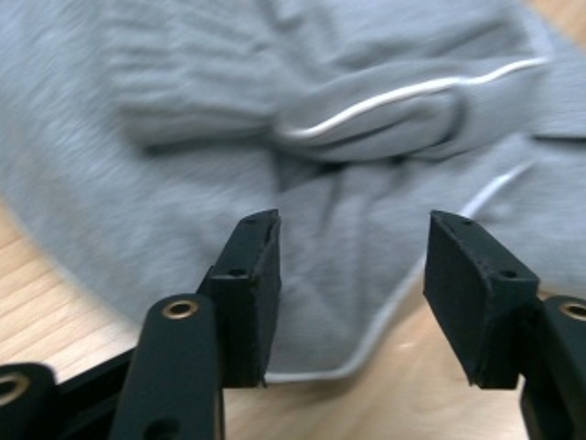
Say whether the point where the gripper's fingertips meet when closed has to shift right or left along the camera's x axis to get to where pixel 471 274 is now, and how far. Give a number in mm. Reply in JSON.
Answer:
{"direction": "right", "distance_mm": 18}

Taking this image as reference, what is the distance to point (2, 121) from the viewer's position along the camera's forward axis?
0.433 feet

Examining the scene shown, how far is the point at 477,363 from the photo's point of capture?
7.3 centimetres

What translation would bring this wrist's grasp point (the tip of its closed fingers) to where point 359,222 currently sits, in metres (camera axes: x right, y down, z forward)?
(0.008, -0.007, 0.026)

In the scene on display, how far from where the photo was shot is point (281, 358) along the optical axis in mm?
117

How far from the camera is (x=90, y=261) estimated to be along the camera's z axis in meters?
0.125

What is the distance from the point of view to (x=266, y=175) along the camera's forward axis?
0.423 ft

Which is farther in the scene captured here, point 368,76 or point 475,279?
point 368,76

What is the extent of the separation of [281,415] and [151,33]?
0.362 ft

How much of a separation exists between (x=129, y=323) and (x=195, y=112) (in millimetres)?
68

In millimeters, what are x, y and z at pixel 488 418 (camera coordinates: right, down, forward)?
(57, 58, 112)

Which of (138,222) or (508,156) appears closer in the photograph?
(138,222)

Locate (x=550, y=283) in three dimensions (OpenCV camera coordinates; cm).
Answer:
(8.9, 2.2, 13.1)

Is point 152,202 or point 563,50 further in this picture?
point 563,50

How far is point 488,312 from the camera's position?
69mm

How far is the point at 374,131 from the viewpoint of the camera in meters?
0.127

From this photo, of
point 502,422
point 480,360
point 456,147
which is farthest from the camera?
point 456,147

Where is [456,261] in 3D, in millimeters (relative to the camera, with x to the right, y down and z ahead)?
(34, 9, 82)

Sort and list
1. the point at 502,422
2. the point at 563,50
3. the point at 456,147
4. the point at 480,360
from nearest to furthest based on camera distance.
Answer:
the point at 480,360
the point at 502,422
the point at 456,147
the point at 563,50

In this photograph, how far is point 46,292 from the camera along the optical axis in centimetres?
13.1

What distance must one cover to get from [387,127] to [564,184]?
84 mm

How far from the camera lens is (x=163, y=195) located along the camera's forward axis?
0.118 metres

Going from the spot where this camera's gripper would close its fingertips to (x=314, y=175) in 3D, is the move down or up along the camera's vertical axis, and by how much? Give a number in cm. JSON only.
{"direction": "up", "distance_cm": 2.4}

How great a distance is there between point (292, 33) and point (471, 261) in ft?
0.383

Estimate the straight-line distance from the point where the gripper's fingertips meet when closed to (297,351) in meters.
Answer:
0.035

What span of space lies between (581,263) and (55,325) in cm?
17.7

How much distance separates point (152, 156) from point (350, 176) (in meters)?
0.066
